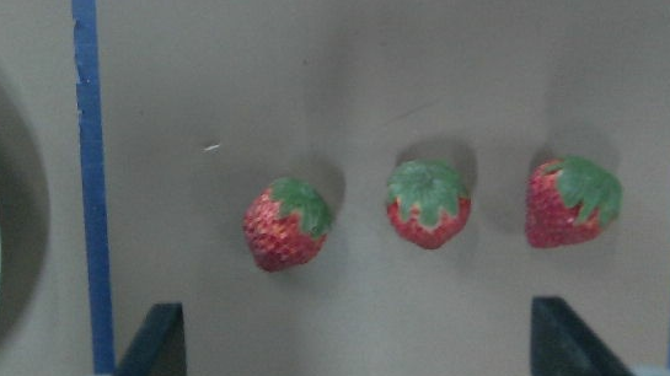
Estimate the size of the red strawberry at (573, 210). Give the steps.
Physical size ≈ 3.1 cm
Opposite edges: (573, 156), (573, 243)
Size in the image = 243 - 156 = 87 px
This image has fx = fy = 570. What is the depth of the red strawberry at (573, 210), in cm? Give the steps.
Depth = focal length × physical size / size in the image = 570 × 3.1 / 87 = 20.3 cm
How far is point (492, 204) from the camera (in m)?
0.227
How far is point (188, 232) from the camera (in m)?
0.236
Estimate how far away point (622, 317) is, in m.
0.228
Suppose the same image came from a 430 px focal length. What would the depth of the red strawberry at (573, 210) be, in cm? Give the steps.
Depth = focal length × physical size / size in the image = 430 × 3.1 / 87 = 15.3 cm
